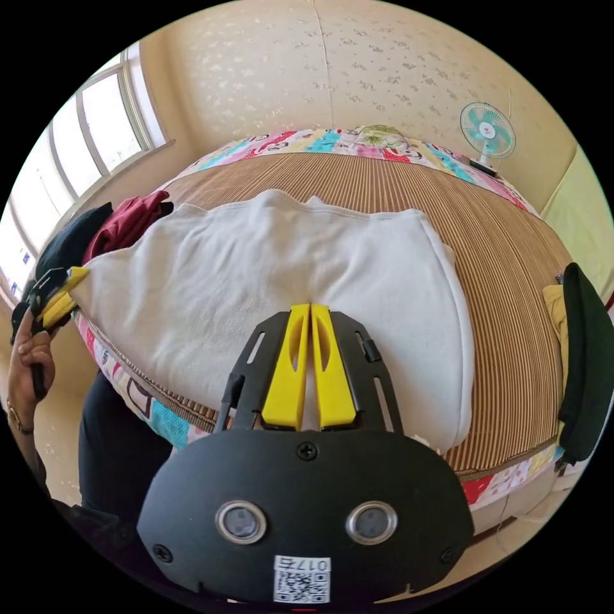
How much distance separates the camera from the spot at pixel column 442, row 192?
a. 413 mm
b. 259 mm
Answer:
a
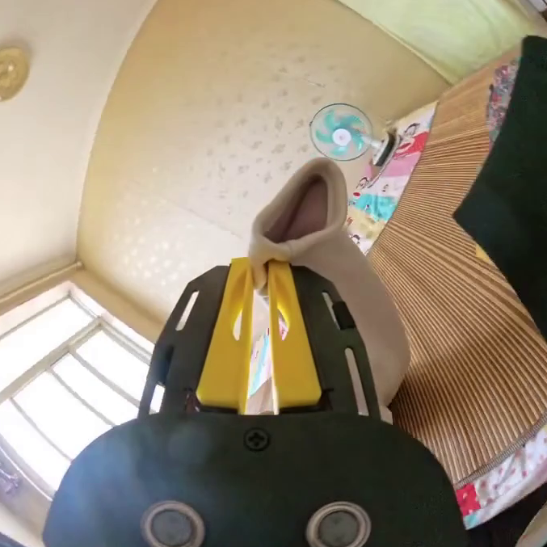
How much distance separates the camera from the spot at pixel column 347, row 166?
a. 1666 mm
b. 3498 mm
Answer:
a
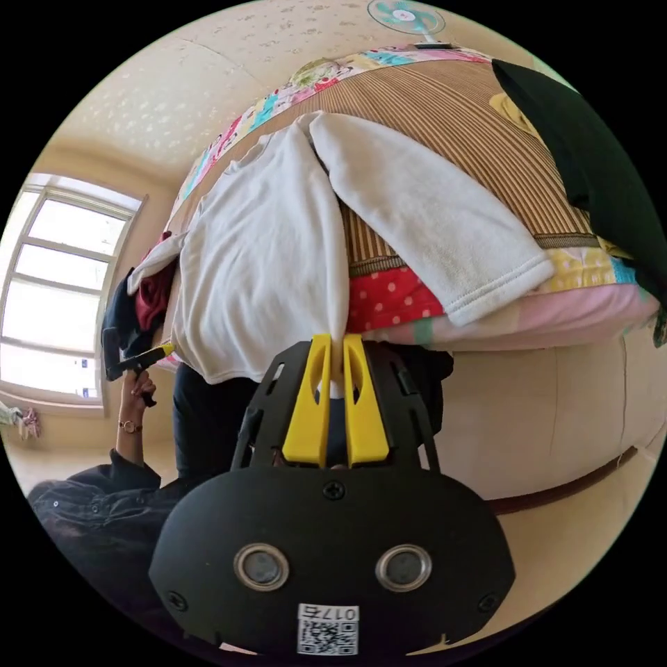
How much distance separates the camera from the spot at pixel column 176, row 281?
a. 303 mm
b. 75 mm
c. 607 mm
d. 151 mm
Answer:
c
